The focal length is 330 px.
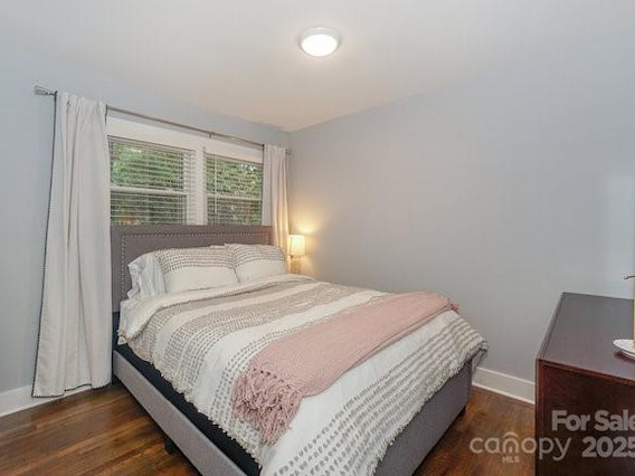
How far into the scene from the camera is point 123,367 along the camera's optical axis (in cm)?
224

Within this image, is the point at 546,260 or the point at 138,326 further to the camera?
the point at 546,260

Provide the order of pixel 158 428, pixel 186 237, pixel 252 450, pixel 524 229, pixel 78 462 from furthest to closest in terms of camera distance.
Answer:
pixel 186 237, pixel 524 229, pixel 158 428, pixel 78 462, pixel 252 450

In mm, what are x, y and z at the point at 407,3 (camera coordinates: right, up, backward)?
(460, 1203, -1690)

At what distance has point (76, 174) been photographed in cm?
222

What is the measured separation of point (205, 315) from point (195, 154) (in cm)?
182

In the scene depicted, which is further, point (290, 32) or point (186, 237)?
point (186, 237)

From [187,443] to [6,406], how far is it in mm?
1490

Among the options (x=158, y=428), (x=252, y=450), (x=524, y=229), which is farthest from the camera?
(x=524, y=229)

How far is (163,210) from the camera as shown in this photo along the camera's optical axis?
288 centimetres

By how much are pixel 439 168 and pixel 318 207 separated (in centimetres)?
138

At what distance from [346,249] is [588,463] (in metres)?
2.48

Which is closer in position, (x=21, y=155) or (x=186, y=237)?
(x=21, y=155)

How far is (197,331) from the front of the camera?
1611 millimetres

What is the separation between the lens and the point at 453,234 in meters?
2.65

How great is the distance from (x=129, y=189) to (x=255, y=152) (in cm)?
137

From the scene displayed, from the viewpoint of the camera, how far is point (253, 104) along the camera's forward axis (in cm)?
301

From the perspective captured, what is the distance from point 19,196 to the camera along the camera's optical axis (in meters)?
2.10

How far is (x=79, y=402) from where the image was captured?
218 cm

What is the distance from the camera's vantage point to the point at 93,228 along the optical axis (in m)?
2.32

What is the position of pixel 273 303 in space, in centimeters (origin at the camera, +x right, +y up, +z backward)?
(-29, -42, -210)

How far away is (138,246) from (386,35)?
233cm

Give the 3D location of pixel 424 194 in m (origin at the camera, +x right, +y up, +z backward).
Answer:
(0.91, 0.37, -2.81)
